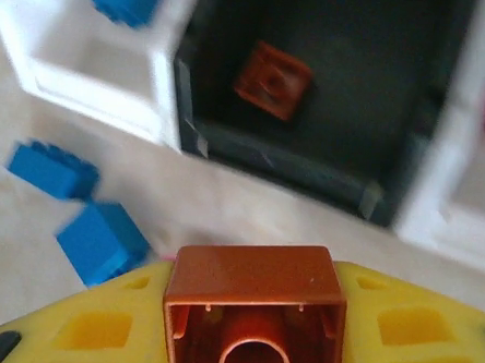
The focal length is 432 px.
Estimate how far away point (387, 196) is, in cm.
19.3
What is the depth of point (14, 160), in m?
0.271
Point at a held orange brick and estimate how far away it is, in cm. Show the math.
Location: (254, 310)
Opposite edges: (165, 313), (344, 313)
Span in pixels = 344 - 165 = 179 px
Physical span ≈ 2.9 cm
Distance from the camera = focal length · physical span / span in pixels = 432 · 2.9 / 179 = 7.0 cm
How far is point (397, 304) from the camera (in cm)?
7.1
